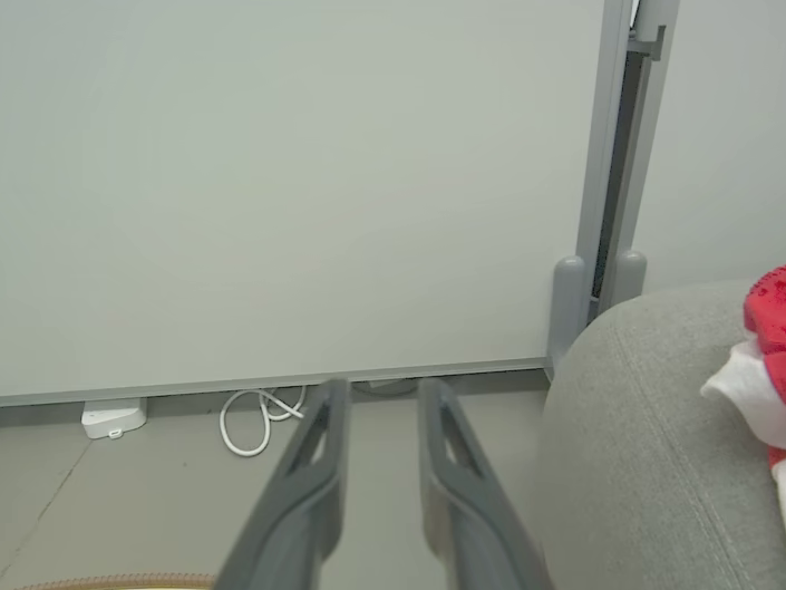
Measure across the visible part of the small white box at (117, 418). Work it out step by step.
Physical size ≈ 9.8 cm
Endpoints: (81, 420), (146, 417)
Size in pixels = √((146 − 81)² + (420 − 417)²) = 65 px
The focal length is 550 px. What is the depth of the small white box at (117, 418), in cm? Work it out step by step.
Depth = focal length × physical size ÷ size in pixels = 550 × 9.8 ÷ 65 = 82.9 cm
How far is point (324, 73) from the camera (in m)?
0.581
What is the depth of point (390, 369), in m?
0.821
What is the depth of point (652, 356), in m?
0.373
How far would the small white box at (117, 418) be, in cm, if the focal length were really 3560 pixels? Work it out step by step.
Depth = focal length × physical size ÷ size in pixels = 3560 × 9.8 ÷ 65 = 536.7 cm
